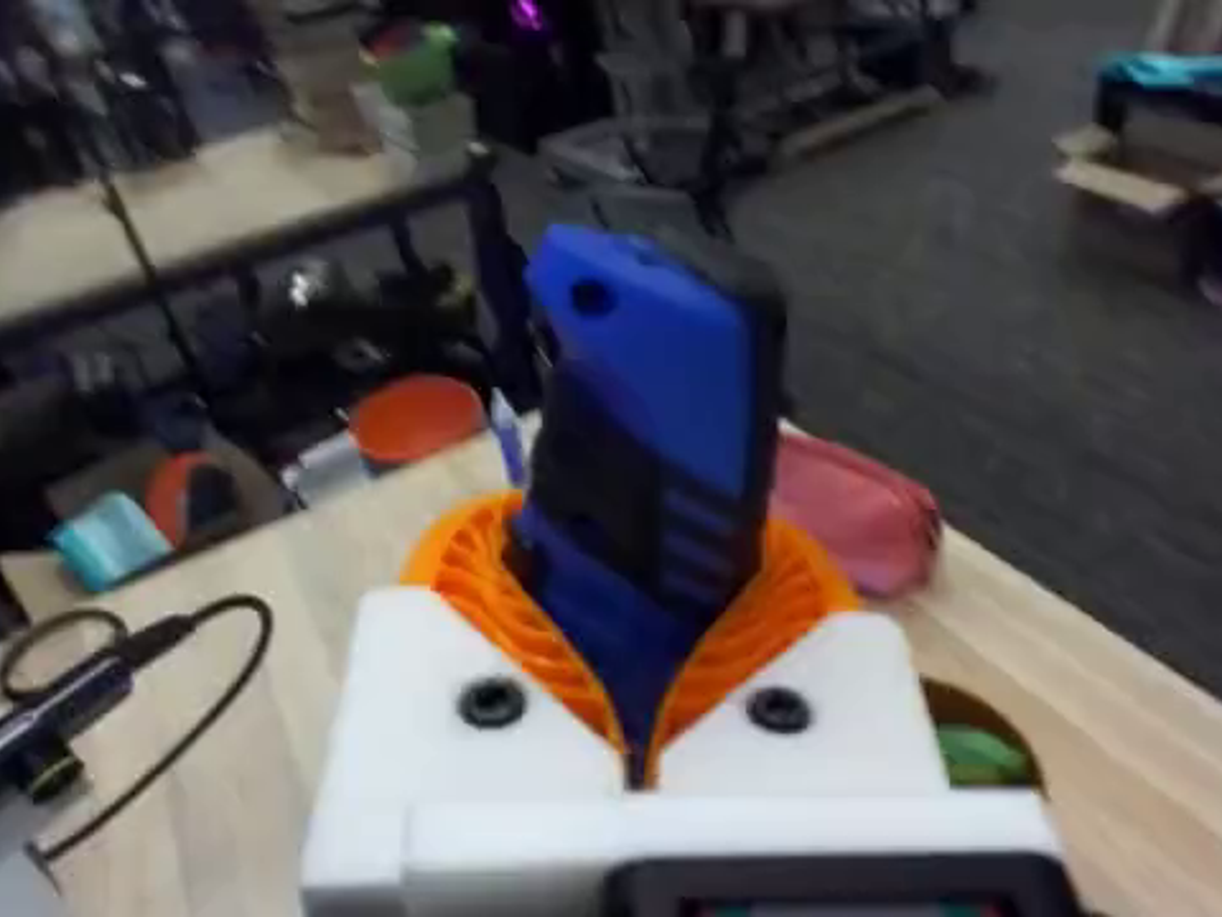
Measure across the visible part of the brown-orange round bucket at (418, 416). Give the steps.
Real span: about 14.5 cm
Opposite edges: (356, 444), (472, 390)
Span in the image = sqrt((472 - 356)^2 + (444 - 390)^2) = 128 px
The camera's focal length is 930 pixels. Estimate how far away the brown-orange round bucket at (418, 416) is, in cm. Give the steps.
Distance = focal length * real span / span in the image = 930 * 14.5 / 128 = 105.4 cm
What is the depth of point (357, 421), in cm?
105.0
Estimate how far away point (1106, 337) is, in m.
2.788
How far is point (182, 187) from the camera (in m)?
2.345
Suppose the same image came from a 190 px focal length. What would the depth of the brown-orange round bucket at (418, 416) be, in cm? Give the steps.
Distance = focal length * real span / span in the image = 190 * 14.5 / 128 = 21.5 cm
